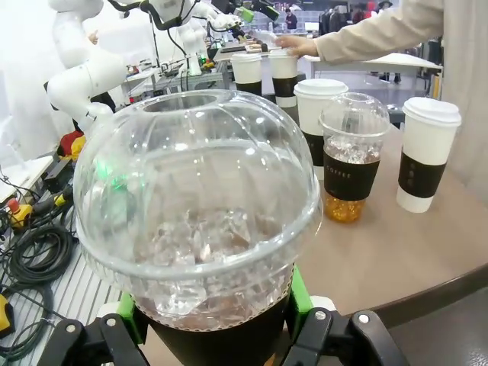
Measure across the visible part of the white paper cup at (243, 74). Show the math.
True size ≈ 7.4 cm
Edge pixels: (234, 74), (261, 74)
Apparent size = 261 - 234 = 27 px
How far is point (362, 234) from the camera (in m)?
0.359
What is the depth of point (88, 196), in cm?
7.8
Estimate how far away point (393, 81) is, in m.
4.598
